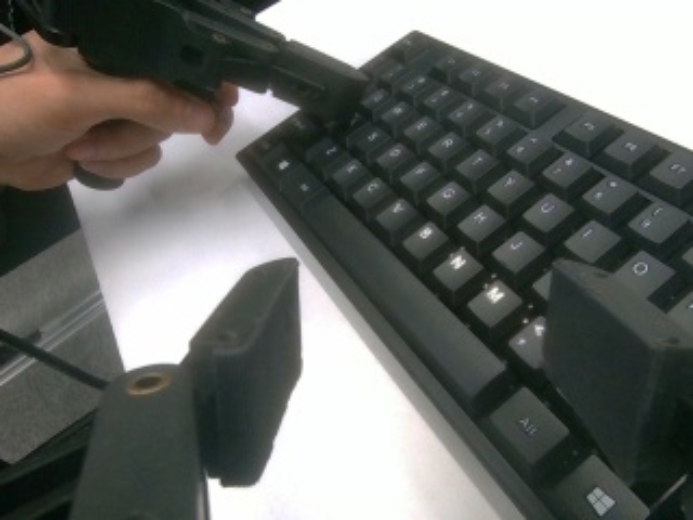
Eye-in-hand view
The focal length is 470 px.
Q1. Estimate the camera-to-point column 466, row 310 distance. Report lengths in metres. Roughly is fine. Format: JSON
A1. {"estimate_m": 0.15}

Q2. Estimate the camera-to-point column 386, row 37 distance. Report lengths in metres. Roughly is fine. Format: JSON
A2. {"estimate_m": 0.32}

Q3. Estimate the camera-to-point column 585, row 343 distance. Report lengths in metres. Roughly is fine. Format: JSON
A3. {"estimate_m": 0.08}

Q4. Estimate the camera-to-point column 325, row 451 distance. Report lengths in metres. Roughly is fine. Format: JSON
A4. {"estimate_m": 0.16}

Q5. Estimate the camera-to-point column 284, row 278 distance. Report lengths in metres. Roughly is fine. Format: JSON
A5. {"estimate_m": 0.09}

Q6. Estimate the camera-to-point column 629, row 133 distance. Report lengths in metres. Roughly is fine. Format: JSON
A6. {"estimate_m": 0.17}

